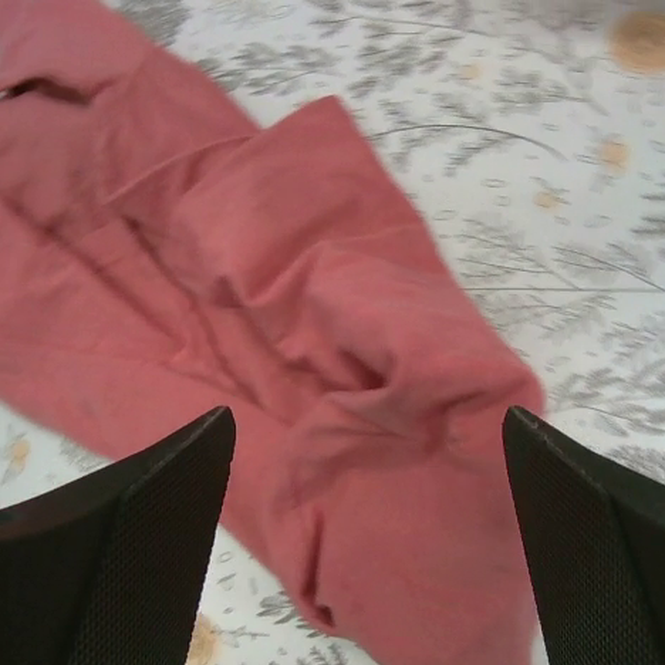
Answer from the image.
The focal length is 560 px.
After a 200 millimeters push forward along its pointing axis, is the end effector still shy of the cloth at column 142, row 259? Write 1 for yes and 0 for no.
=> 0
What's the lateral misalignment of the cloth relative to the jaws? Answer in a sentence.
=> Measured sideways from the fingers, the position of the cloth is 134 millimeters left.
